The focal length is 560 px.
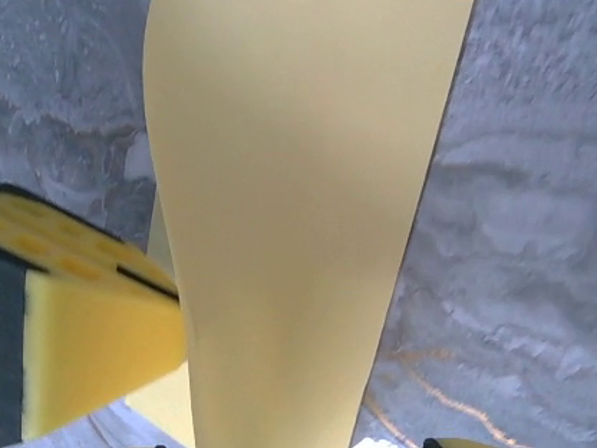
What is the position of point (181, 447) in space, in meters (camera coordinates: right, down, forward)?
(-0.042, 0.080, 0.195)

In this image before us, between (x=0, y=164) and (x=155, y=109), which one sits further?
(x=0, y=164)

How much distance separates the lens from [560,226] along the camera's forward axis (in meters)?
0.122

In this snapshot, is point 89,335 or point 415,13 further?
point 415,13

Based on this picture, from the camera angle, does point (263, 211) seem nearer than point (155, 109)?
Yes

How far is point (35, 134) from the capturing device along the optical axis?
0.241 meters

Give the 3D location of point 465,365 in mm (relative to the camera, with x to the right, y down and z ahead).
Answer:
(40, 34, 134)

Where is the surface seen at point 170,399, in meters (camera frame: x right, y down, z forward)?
(-0.046, 0.063, 0.197)

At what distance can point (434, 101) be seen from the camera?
13.7 centimetres

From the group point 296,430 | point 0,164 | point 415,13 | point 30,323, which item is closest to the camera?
point 30,323

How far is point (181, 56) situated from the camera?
187mm

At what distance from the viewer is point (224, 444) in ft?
0.570

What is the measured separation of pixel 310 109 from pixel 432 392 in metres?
0.082

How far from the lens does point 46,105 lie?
0.235 metres

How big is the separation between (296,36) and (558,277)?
0.094 meters

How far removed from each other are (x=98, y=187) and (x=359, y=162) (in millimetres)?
115

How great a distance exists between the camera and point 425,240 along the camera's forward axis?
0.140 m

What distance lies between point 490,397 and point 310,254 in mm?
60

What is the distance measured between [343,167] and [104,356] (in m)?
0.078

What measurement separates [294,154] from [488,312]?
68mm

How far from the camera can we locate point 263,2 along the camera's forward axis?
167mm

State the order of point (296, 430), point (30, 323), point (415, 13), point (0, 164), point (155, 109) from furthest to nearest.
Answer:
point (0, 164) → point (155, 109) → point (296, 430) → point (415, 13) → point (30, 323)

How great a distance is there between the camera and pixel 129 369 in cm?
12.4
